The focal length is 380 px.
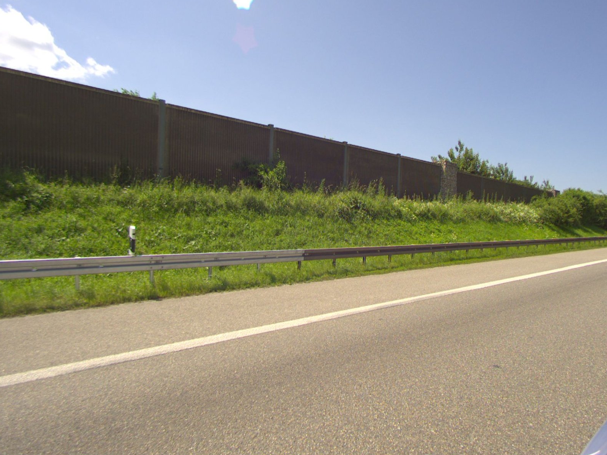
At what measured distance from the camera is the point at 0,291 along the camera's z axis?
6.82m

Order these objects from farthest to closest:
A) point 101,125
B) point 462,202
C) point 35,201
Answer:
point 462,202 > point 101,125 > point 35,201

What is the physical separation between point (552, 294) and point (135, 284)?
346 inches

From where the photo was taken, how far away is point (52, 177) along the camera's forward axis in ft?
39.4

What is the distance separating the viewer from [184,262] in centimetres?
825

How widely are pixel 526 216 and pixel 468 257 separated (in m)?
19.3

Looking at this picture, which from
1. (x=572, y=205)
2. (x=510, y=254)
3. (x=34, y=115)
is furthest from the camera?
(x=572, y=205)

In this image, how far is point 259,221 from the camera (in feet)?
47.1

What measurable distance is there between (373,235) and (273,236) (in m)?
5.26

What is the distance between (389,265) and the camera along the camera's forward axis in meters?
12.2

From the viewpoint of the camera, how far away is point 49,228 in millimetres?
10193

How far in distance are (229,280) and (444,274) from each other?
6244 mm

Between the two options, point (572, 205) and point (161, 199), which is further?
point (572, 205)

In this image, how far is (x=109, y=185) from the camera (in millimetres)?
12367

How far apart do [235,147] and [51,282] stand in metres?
9.62

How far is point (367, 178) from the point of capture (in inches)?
870

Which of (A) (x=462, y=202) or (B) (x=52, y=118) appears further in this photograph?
(A) (x=462, y=202)

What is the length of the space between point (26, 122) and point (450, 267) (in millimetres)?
14289

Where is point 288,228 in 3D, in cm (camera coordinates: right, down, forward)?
(-55, 3, 1476)

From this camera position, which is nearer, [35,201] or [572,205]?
[35,201]

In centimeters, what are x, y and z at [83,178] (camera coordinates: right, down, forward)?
(-694, -150, 1236)

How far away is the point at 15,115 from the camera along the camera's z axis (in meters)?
11.9

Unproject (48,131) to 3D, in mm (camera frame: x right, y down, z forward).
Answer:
(-8092, -2943, 12432)
